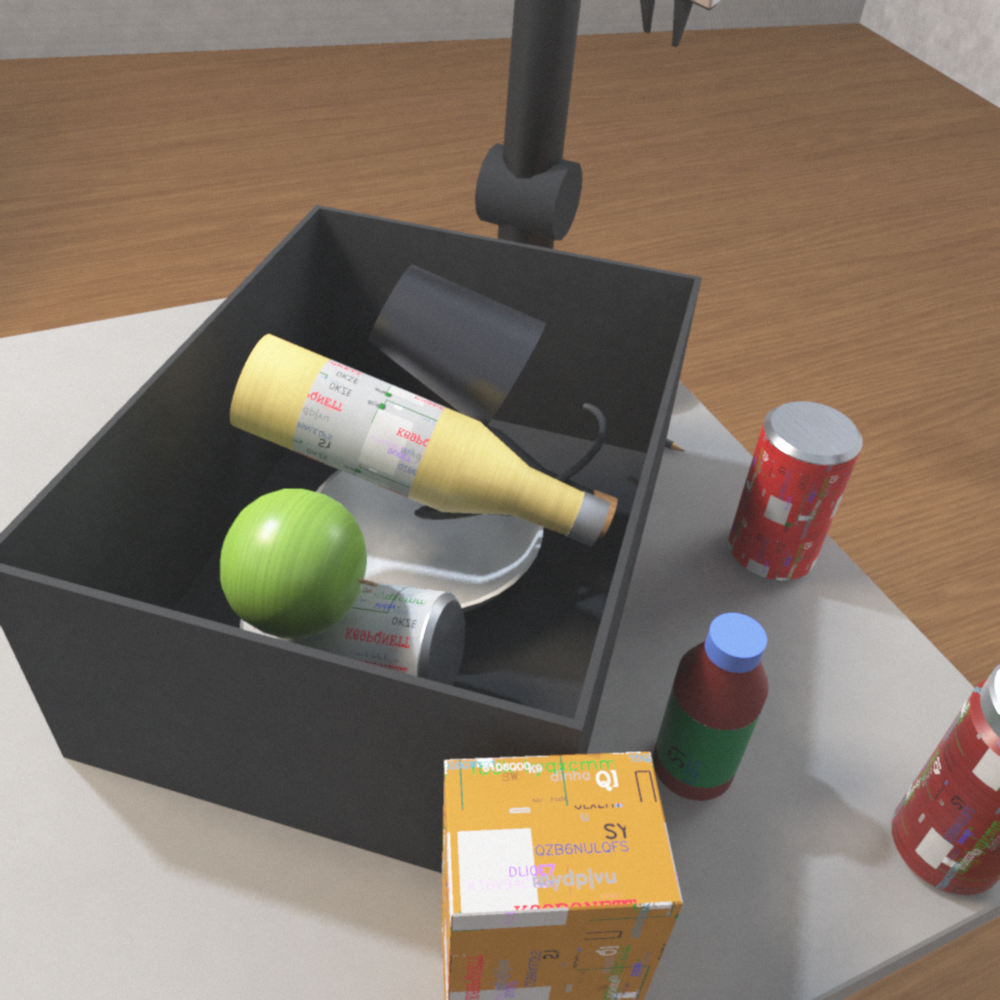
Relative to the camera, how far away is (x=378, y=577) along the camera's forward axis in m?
0.684

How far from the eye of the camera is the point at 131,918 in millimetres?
509

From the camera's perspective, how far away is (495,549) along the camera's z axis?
701 mm

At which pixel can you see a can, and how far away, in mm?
(793, 489), 646 mm

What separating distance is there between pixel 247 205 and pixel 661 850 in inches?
99.35

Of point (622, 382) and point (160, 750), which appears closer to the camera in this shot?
point (160, 750)

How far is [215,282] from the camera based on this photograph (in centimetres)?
231.1

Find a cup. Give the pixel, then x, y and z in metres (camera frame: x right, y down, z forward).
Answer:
(455, 341), at (-0.028, -0.100, 0.603)

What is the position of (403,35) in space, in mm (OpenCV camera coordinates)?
(-361, -1738, 3594)

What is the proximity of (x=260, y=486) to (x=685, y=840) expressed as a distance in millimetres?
410

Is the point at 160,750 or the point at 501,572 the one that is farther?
the point at 501,572

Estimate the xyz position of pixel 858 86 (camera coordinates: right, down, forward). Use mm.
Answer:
(1312, -1513, 3514)

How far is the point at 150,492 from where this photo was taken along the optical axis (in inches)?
23.40

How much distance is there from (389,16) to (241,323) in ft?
10.918

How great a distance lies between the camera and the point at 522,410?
2.668 feet

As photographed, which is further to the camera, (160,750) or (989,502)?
(989,502)

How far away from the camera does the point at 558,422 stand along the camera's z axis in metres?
0.811

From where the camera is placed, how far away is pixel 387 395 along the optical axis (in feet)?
1.869

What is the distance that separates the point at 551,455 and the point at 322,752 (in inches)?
14.88
